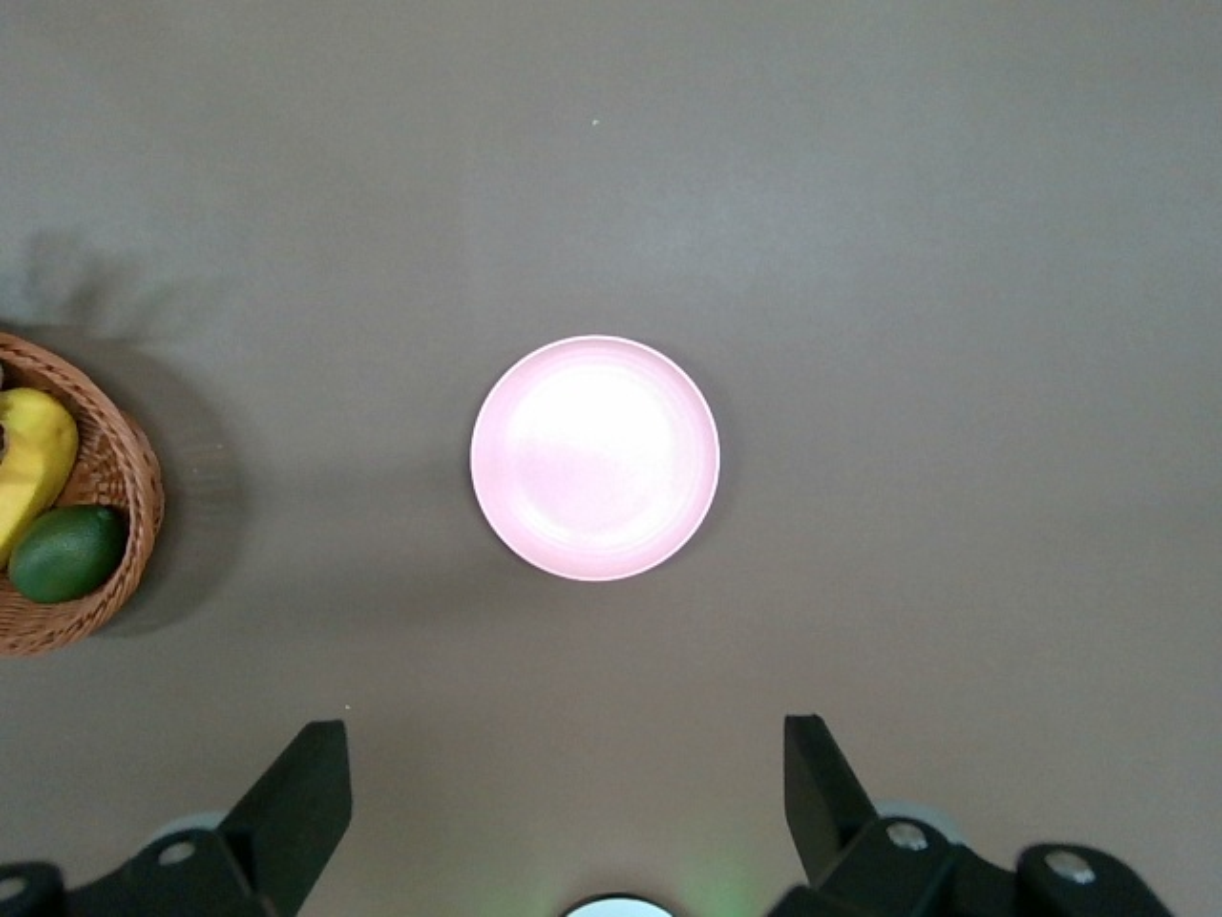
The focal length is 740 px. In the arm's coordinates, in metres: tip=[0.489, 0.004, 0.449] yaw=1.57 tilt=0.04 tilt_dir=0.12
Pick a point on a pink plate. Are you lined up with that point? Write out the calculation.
Pink plate: pixel (594, 461)
Going straight down, the gripper lands at: (594, 452)
Error right in the image ~ 0.000 m
Error up in the image ~ -0.007 m
Image right, in the arm's axes = (cos(yaw), sin(yaw)) = (cos(1.57), sin(1.57)) = (0.001, 1.000)
Image up, in the arm's axes = (-sin(yaw), cos(yaw)) = (-1.000, 0.001)
Move = error right * image right + error up * image up = 0.000 * (0.001, 1.000) + (-0.007) * (-1.000, 0.001) = (0.007, 0.000) m
Target = tip + move = (0.489, 0.004) + (0.007, 0.000) = (0.496, 0.004) m
Length of the move = sqrt(0.007**2 + 0.000**2) = 0.007 m
Lined up (within 0.02 m)? 0.007 < 0.02, so yes
